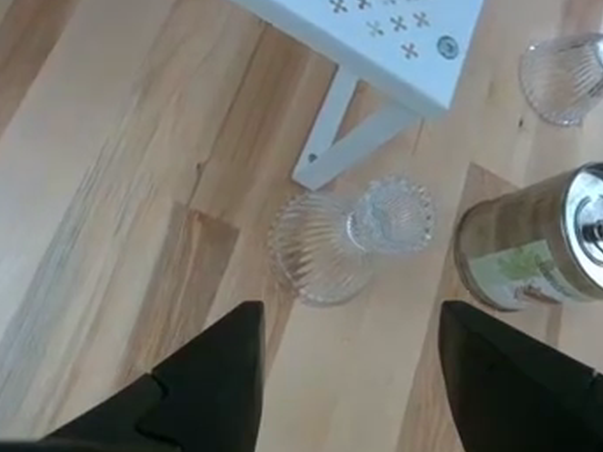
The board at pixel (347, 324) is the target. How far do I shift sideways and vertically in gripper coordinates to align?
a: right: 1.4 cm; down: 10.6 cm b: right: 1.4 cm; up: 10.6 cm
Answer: a
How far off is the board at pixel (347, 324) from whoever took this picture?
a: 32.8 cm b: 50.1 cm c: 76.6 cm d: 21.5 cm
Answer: a
